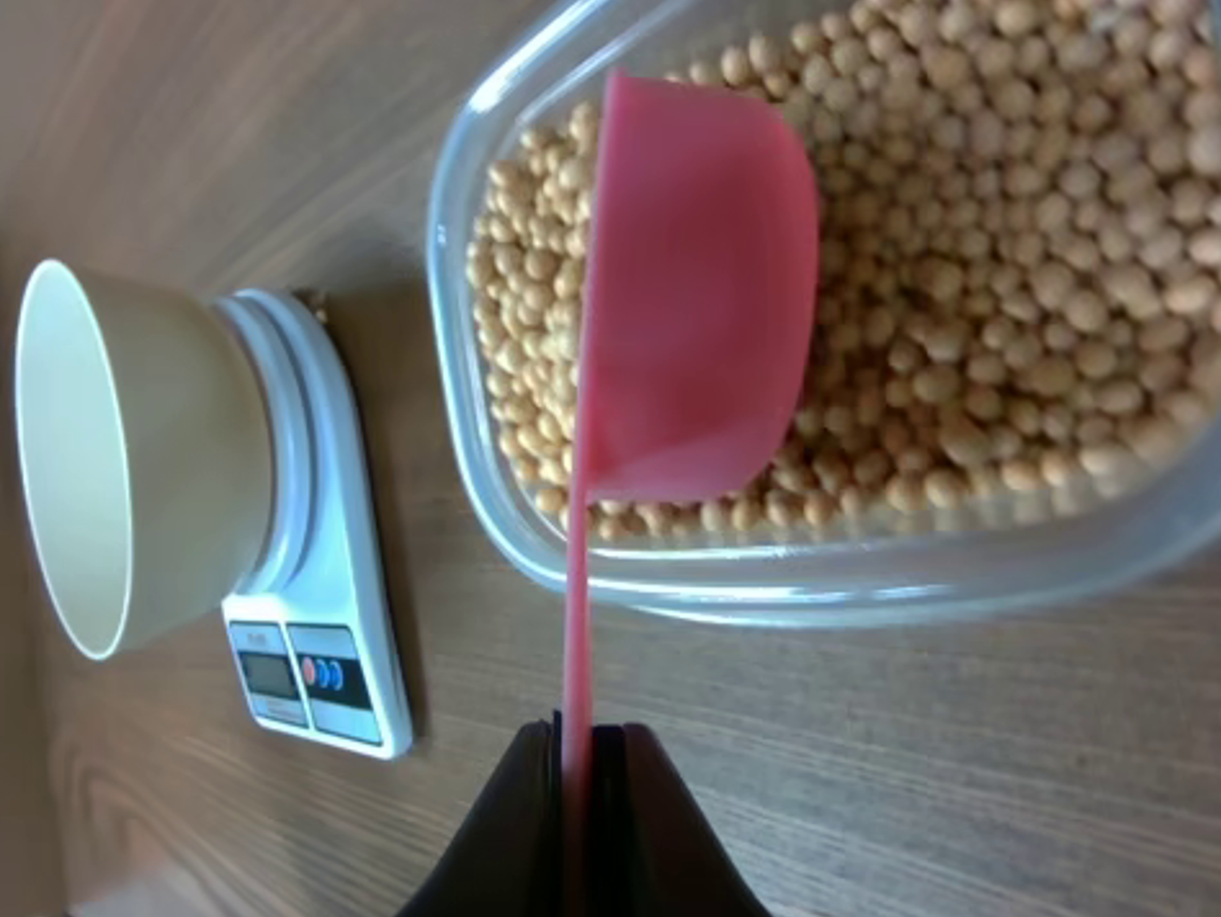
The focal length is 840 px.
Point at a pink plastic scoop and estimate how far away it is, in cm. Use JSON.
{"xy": [704, 248], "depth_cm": 12.0}
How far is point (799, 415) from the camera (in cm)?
16.4
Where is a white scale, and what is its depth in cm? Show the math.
Position in the image: (307, 624)
Endpoints: (251, 292), (330, 744)
Apparent size = sqrt((330 - 251)^2 + (744 - 292)^2) = 459 px
Physical size: about 21.3 cm
Depth = focal length * physical size / apparent size = 840 * 21.3 / 459 = 39.0 cm
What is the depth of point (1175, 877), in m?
0.163
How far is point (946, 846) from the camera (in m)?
0.196
